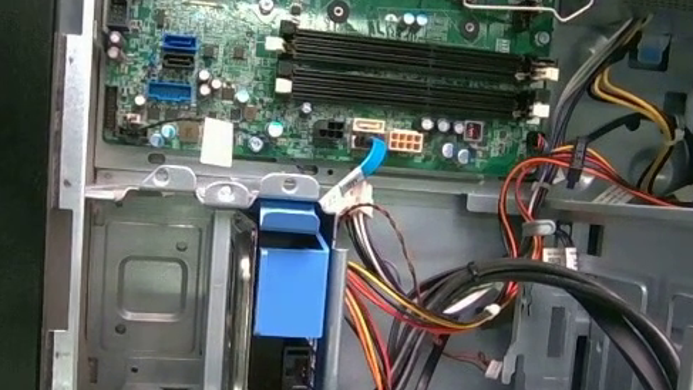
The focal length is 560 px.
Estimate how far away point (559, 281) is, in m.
0.254
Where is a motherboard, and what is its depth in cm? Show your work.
Pixel: (281, 6)
Edge pixels: (105, 1), (553, 26)
Apparent size = √((553 - 105)² + (26 - 1)²) = 449 px
Real size ≈ 24.5 cm
Distance = focal length · real size / apparent size = 560 · 24.5 / 449 = 30.6 cm
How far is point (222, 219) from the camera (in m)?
0.164
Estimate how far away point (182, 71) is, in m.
0.292
